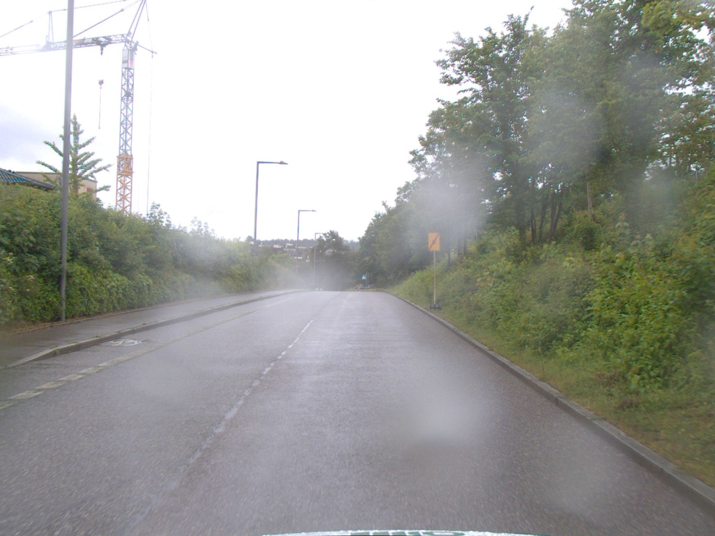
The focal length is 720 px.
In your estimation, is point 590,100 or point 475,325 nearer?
point 590,100

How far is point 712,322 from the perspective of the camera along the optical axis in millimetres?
8105

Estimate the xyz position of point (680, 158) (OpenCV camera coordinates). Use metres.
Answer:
(23.71, -7.66, 52.42)

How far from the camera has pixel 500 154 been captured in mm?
22756

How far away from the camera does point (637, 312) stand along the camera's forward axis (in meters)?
9.61

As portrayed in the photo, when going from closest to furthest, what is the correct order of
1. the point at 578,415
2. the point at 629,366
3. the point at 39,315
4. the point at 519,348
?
1. the point at 578,415
2. the point at 629,366
3. the point at 519,348
4. the point at 39,315

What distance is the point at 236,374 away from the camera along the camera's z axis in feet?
32.5

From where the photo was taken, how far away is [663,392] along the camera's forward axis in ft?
23.1

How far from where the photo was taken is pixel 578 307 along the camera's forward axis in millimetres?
11469

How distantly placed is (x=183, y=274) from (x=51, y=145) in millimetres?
15745

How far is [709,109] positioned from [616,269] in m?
5.59

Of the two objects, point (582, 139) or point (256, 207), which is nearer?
point (582, 139)

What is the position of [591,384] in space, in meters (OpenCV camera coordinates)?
(2.70, 1.28, 8.27)

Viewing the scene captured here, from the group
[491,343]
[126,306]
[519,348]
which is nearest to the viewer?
[519,348]

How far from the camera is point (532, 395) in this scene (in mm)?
8615

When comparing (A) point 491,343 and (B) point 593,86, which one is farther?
(B) point 593,86

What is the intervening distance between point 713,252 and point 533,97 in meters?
7.87

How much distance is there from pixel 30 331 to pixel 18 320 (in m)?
0.44

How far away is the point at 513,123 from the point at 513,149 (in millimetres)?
3223

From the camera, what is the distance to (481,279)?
2194cm

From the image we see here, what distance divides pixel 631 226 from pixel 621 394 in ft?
17.4

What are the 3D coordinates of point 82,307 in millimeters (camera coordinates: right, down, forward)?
(-6731, 921, 17812)

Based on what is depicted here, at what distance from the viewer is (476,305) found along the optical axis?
18.2 meters
